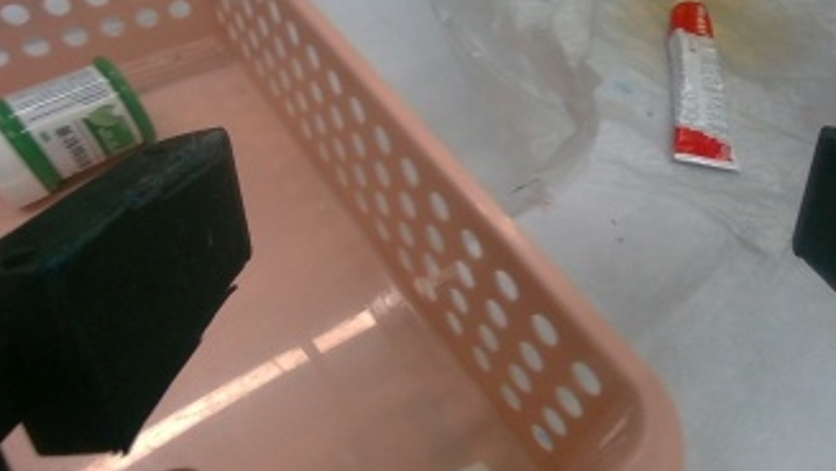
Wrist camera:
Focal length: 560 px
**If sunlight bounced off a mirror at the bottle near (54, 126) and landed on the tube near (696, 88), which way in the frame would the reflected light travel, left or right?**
Right.

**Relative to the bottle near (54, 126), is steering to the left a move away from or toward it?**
Toward.

